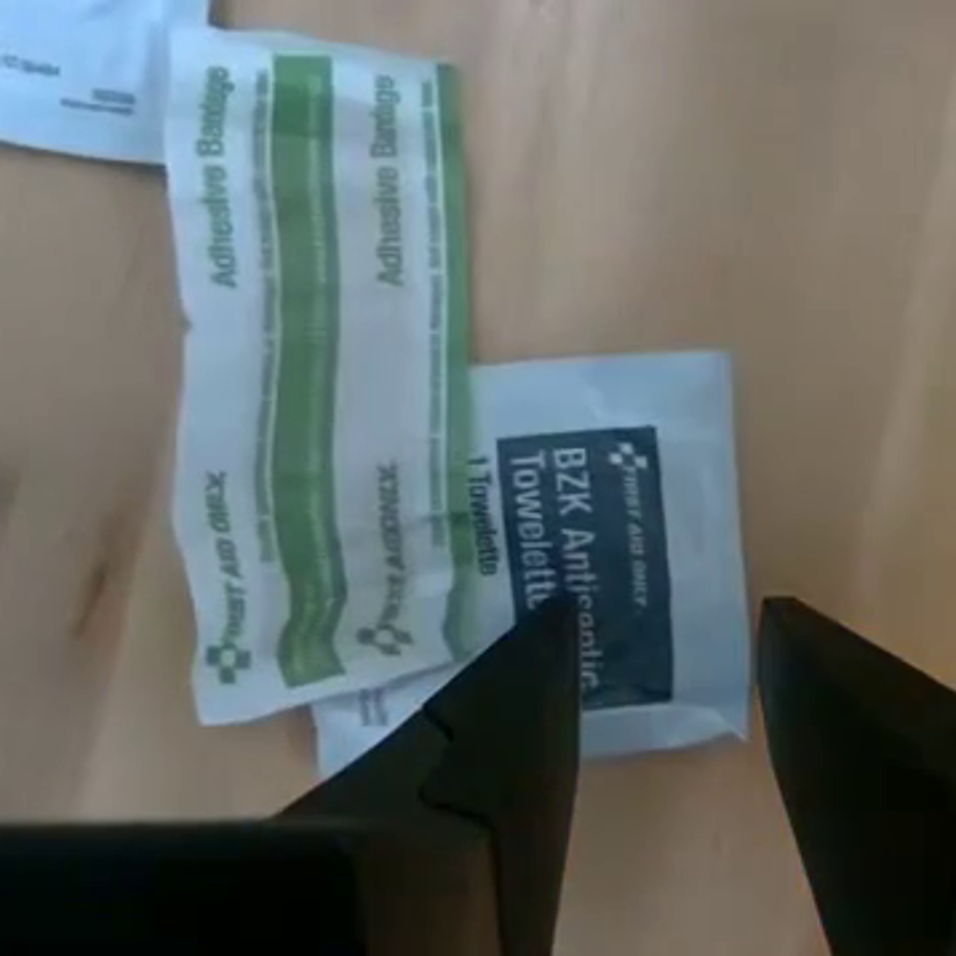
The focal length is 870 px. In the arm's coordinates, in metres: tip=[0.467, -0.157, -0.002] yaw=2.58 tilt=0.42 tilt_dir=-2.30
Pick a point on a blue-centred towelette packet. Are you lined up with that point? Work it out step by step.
Blue-centred towelette packet: at (626, 546)
Going straight down, the gripper lands at: (682, 627)
Error right in the picture ≈ -0.007 m
Error up in the picture ≈ 0.011 m
Picture right, in the arm's axes = (cos(yaw), sin(yaw)) = (cos(2.58), sin(2.58)) = (-0.846, 0.533)
Picture up, in the arm's axes = (-sin(yaw), cos(yaw)) = (-0.533, -0.846)
Move = error right * picture right + error up * picture up = -0.007 * (-0.846, 0.533) + 0.011 * (-0.533, -0.846) = (0.000, -0.013) m
Target = tip + move = (0.467, -0.157) + (0.000, -0.013) = (0.467, -0.170) m
Distance to move = sqrt(0.000^2 + (-0.013)^2) = 0.013 m
Lined up (within 0.02 m)? 0.013 < 0.02, so yes
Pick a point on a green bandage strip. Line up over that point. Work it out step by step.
Green bandage strip: at (321, 375)
Going straight down, the gripper lands at: (682, 627)
Error right in the picture ≈ -0.046 m
Error up in the picture ≈ 0.031 m
Picture right, in the arm's axes = (cos(yaw), sin(yaw)) = (cos(2.58), sin(2.58)) = (-0.846, 0.533)
Picture up, in the arm's axes = (-sin(yaw), cos(yaw)) = (-0.533, -0.846)
Move = error right * picture right + error up * picture up = -0.046 * (-0.846, 0.533) + 0.031 * (-0.533, -0.846) = (0.022, -0.051) m
Target = tip + move = (0.467, -0.157) + (0.022, -0.051) = (0.489, -0.208) m
Distance to move = sqrt(0.022^2 + (-0.051)^2) = 0.056 m
Lined up before the move (within 0.02 m)? 0.056 >= 0.02, so no
